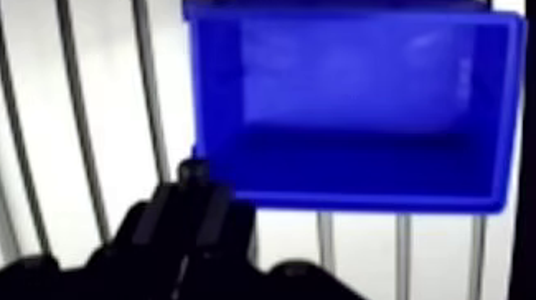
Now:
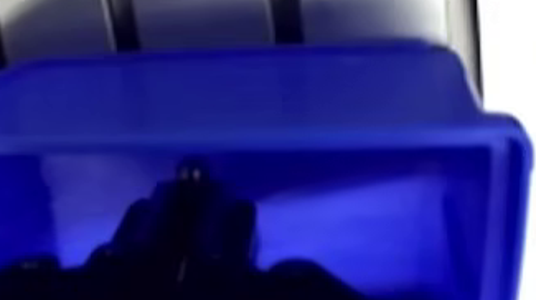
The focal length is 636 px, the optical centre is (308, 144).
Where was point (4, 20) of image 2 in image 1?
out of view
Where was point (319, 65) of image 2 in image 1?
out of view
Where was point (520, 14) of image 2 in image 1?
out of view
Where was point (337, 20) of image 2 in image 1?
out of view
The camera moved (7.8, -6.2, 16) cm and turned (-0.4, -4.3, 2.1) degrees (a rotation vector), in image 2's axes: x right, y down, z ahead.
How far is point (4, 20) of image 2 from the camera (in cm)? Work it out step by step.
In image 1: out of view, so can't triangulate
Depth ≈ 18.7 cm
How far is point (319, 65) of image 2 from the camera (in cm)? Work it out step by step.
In image 1: out of view, so can't triangulate
Depth ≈ 15.9 cm
